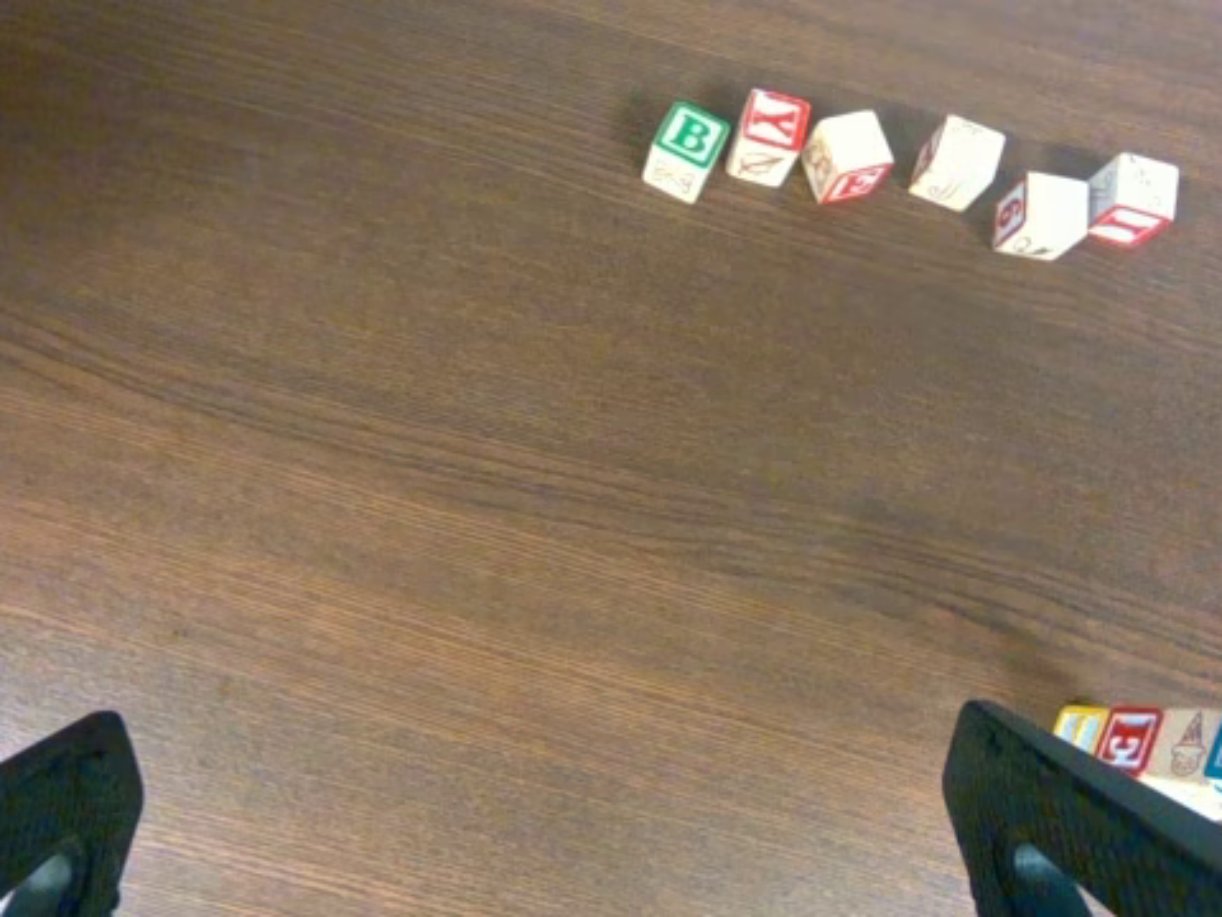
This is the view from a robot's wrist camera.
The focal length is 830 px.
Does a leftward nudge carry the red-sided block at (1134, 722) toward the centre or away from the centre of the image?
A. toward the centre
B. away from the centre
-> A
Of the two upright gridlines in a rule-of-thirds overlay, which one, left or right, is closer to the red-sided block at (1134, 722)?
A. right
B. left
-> A
